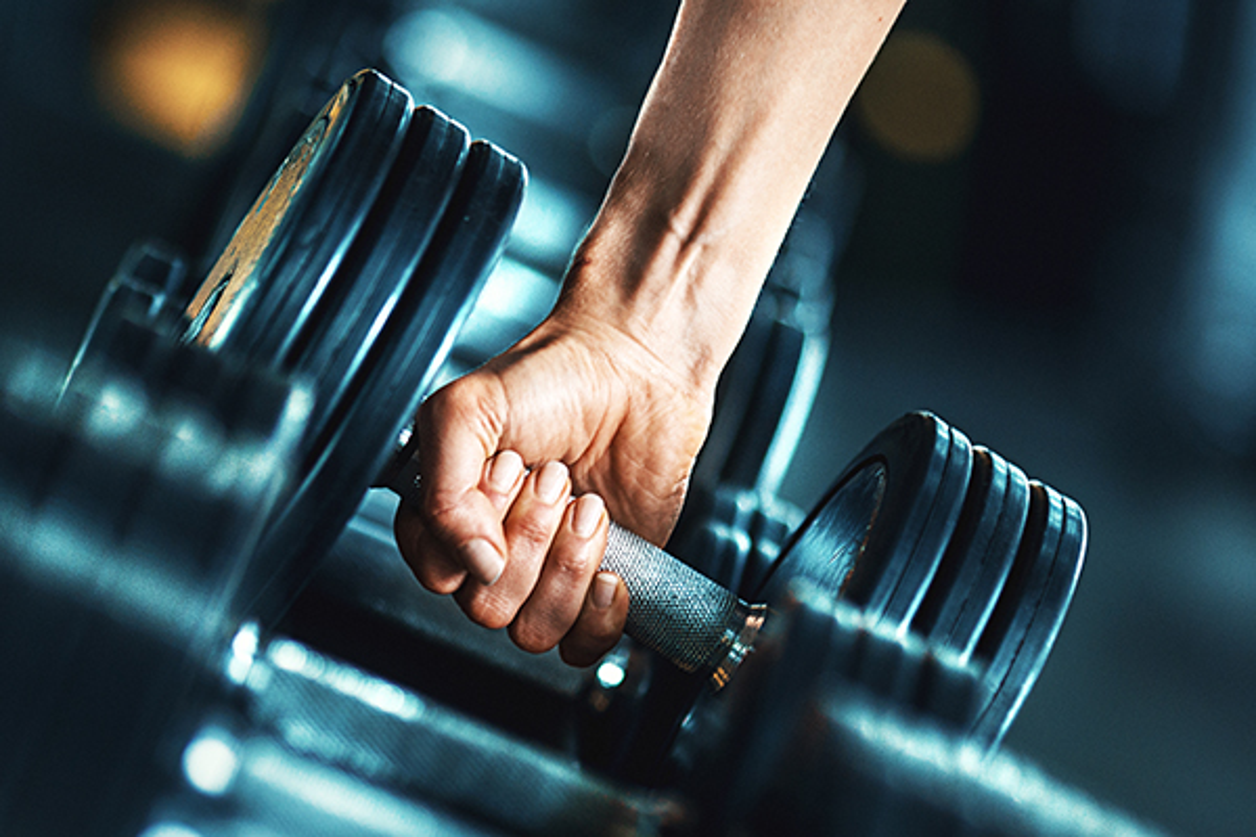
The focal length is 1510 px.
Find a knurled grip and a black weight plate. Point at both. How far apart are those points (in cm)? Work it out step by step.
Knurled grip: pixel (654, 593), depth ≈ 55.6 cm
Black weight plate: pixel (394, 369), depth ≈ 51.0 cm
Difference in the image plane ≈ 12.0 cm
Depth difference = 55.6 - 51.0 = 4.6 cm
Distance = √(difference in the image plane² + depth difference²) = √(12.0² + 4.6²) = 12.9 cm
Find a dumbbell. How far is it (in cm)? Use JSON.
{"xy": [386, 342], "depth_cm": 51.2}
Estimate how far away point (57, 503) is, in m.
0.373
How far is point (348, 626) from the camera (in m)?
0.635
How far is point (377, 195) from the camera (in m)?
0.521
